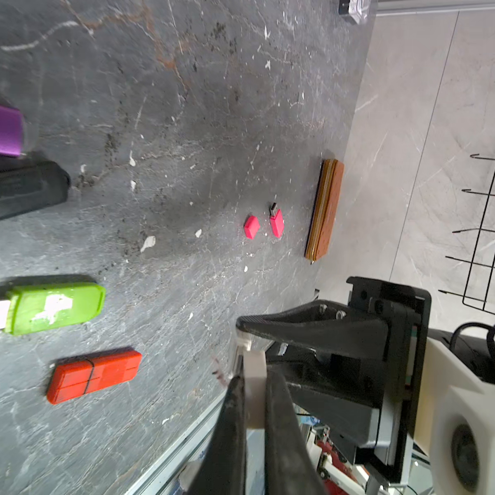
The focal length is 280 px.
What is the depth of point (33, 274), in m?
0.125
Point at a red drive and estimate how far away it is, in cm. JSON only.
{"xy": [83, 377], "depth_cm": 15.1}
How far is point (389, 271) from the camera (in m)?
0.758
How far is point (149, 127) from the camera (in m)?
0.162
